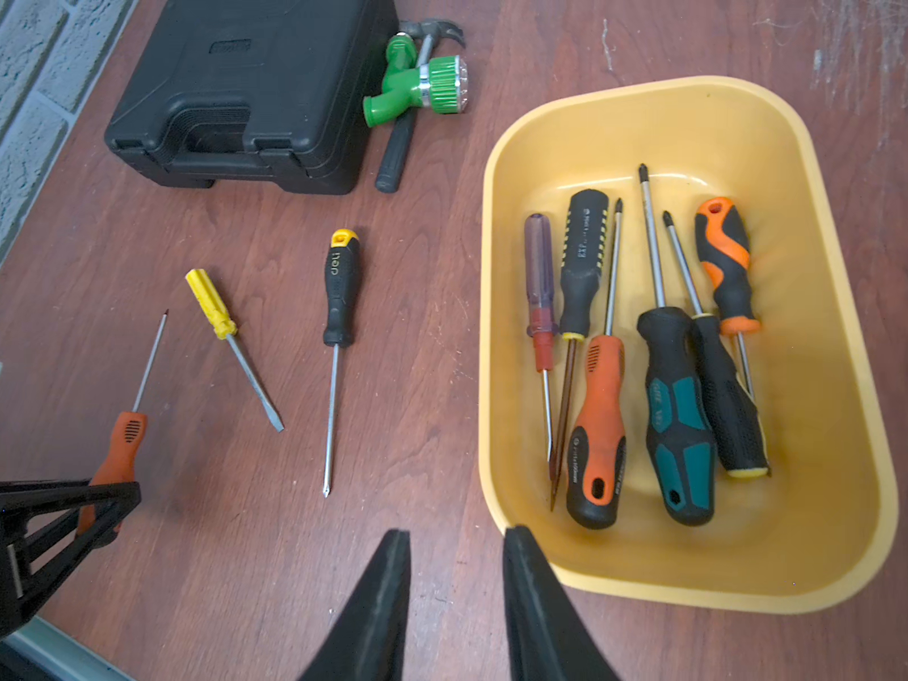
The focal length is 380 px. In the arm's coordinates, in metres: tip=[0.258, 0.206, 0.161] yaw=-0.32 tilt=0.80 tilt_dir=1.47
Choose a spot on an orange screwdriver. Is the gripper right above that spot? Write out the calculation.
Orange screwdriver: at (125, 436)
Spot straight below the gripper: (502, 513)
Gap right in the picture ~ -0.293 m
Gap up in the picture ~ 0.037 m
Picture right, in the arm's axes = (cos(yaw), sin(yaw)) = (cos(-0.32), sin(-0.32)) = (0.949, -0.315)
Picture up, in the arm's axes = (-sin(yaw), cos(yaw)) = (0.315, 0.949)
Move = gap right * picture right + gap up * picture up = -0.293 * (0.949, -0.315) + 0.037 * (0.315, 0.949) = (-0.266, 0.127) m
Target = tip + move = (0.258, 0.206) + (-0.266, 0.127) = (-0.008, 0.333) m
Length of the move = sqrt((-0.266)**2 + 0.127**2) = 0.295 m
Lined up (within 0.02 m)? 0.295 >= 0.02, so no
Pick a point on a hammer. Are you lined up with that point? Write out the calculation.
Hammer: at (399, 148)
Spot straight below the gripper: (502, 513)
Gap right in the picture ~ -0.088 m
Gap up in the picture ~ 0.257 m
Picture right, in the arm's axes = (cos(yaw), sin(yaw)) = (cos(-0.32), sin(-0.32)) = (0.949, -0.315)
Picture up, in the arm's axes = (-sin(yaw), cos(yaw)) = (0.315, 0.949)
Move = gap right * picture right + gap up * picture up = -0.088 * (0.949, -0.315) + 0.257 * (0.315, 0.949) = (-0.003, 0.272) m
Target = tip + move = (0.258, 0.206) + (-0.003, 0.272) = (0.255, 0.478) m
Length of the move = sqrt((-0.003)**2 + 0.272**2) = 0.272 m
Lined up (within 0.02 m)? 0.272 >= 0.02, so no
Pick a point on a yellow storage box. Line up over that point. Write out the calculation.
Yellow storage box: at (700, 129)
Spot straight below the gripper: (502, 513)
Gap right in the picture ~ 0.122 m
Gap up in the picture ~ 0.201 m
Picture right, in the arm's axes = (cos(yaw), sin(yaw)) = (cos(-0.32), sin(-0.32)) = (0.949, -0.315)
Picture up, in the arm's axes = (-sin(yaw), cos(yaw)) = (0.315, 0.949)
Move = gap right * picture right + gap up * picture up = 0.122 * (0.949, -0.315) + 0.201 * (0.315, 0.949) = (0.179, 0.152) m
Target = tip + move = (0.258, 0.206) + (0.179, 0.152) = (0.437, 0.358) m
Length of the move = sqrt(0.179**2 + 0.152**2) = 0.235 m
Lined up before the move (within 0.02 m)? 0.235 >= 0.02, so no
